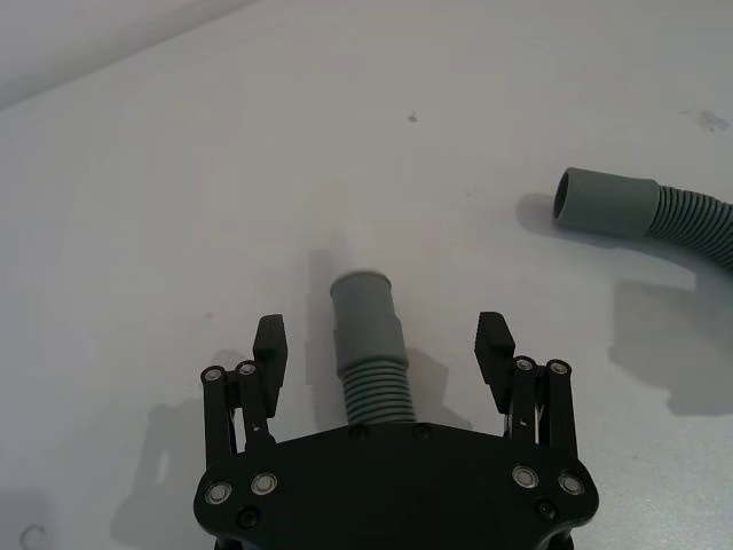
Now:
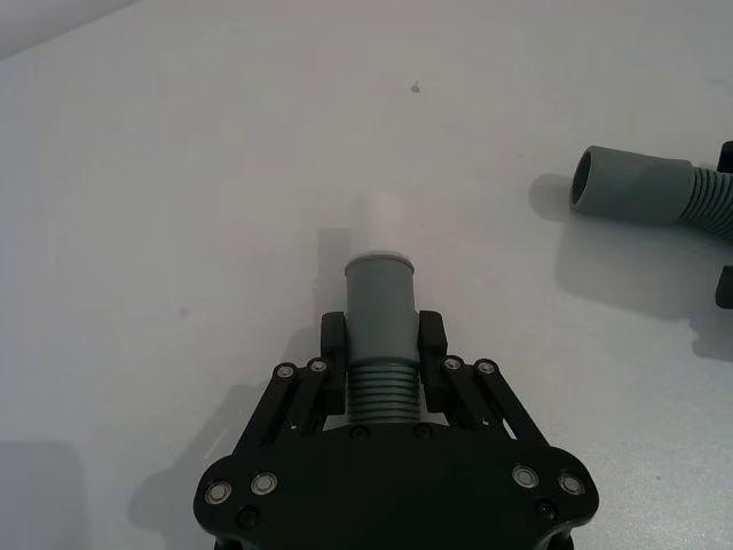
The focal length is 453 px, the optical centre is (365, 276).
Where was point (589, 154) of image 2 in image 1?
[567, 174]
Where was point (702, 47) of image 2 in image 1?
[669, 83]
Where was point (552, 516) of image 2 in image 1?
on the gripper
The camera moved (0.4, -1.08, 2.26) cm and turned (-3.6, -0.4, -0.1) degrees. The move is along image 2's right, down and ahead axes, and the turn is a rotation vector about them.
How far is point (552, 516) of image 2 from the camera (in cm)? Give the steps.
Match in image 1: it moves with the camera, so can't triangulate
Estimated depth ≈ 10.1 cm
